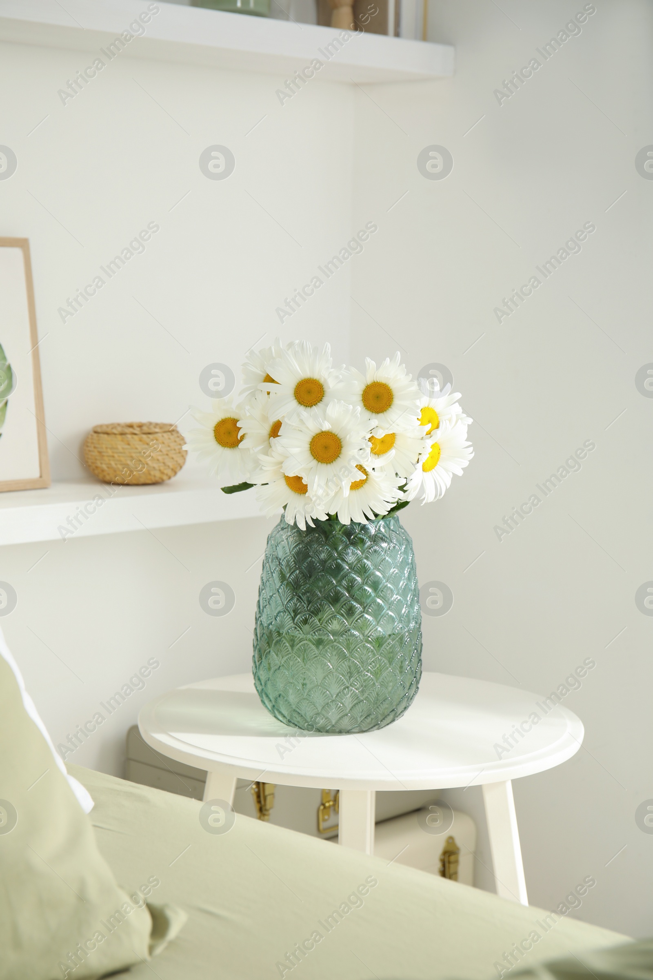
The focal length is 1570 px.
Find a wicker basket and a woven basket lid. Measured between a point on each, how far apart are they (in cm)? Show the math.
Wicker basket: pixel (134, 452), depth ≈ 190.4 cm
Woven basket lid: pixel (134, 428), depth ≈ 193.7 cm
Offset across the image ≈ 3.0 cm
Depth offset = 193.7 - 190.4 = 3.3 cm
Straight-line distance = √(offset across the image² + depth offset²) = √(3.0² + 3.3²) = 4.5 cm
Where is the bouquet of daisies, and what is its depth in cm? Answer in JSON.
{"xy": [333, 436], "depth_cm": 155.9}
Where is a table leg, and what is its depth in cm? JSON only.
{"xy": [504, 841], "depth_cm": 164.6}
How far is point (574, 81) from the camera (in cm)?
194.0
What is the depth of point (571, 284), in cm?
197.0
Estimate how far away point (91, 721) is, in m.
2.008
